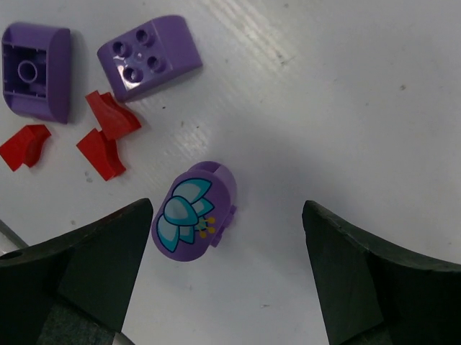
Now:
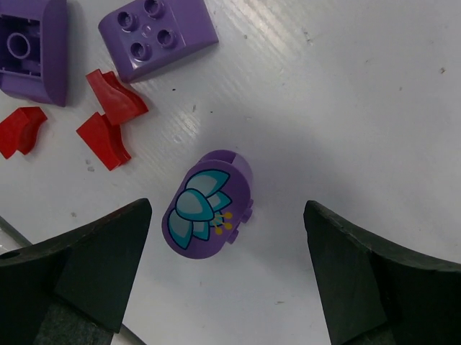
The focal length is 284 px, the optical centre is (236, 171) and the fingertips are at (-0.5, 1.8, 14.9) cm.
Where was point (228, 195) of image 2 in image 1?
[211, 201]
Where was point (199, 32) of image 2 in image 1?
[184, 57]
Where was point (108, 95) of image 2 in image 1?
[105, 113]
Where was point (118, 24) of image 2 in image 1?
[113, 51]
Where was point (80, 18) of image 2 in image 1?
[82, 47]
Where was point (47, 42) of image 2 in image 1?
[52, 68]
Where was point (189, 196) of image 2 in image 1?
[175, 203]
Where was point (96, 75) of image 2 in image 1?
[95, 96]
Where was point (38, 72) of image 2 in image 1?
[44, 93]
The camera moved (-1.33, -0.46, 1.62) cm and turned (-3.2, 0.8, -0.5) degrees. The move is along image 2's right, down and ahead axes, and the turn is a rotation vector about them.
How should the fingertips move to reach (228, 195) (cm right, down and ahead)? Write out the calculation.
Same point in image 1: (211, 201)
Lens distortion: small
With the camera's turn undone = (211, 201) rotated by (3.2, -0.8, 0.5) degrees = (207, 185)
Shift in x = 207 - 228 = -21 px
Pixels from centre = 207 - 236 = -29 px
Depth = (focal length * move right - pixels from centre * move ahead) / shift = (284 * (-1.33) - (-29) * 1.62) / (-21) = (-377.72 - (-46.98)) / (-21) = -330.74 / (-21) = 15.7 cm
Right of the camera = (x - centre x) * depth / focal length = (228 - 236) * 15.7 / 284 = -0.4 cm
Down from the camera = (y - centre y) * depth / focal length = (195 - 171) * 15.7 / 284 = 1.3 cm
From the fingertips = (right, down, depth) - fingertips = (-0.4, 1.3, 15.7) - (-0.5, 1.8, 14.9) = (0.1, -0.5, 0.8) cm
If I closed now, would that point be between the fingertips? maybe
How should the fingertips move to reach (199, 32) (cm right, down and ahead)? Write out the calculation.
Same point in image 1: (184, 57)
Lens distortion: small
With the camera's turn undone = (184, 57) rotated by (3.2, -0.8, 0.5) degrees = (180, 37)
Shift in x = 180 - 199 = -19 px
Pixels from centre = 180 - 236 = -56 px
Depth = (focal length * move right - pixels from centre * move ahead) / shift = (284 * (-1.33) - (-56) * 1.62) / (-19) = (-377.72 - (-90.72)) / (-19) = -287 / (-19) = 15.1 cm
Right of the camera = (x - centre x) * depth / focal length = (199 - 236) * 15.1 / 284 = -2.0 cm
Down from the camera = (y - centre y) * depth / focal length = (32 - 171) * 15.1 / 284 = -7.4 cm
From the fingertips = (right, down, depth) - fingertips = (-2.0, -7.4, 15.1) - (-0.5, 1.8, 14.9) = (-1.5, -9.2, 0.2) cm
If I closed now, would that point be between the fingertips? no
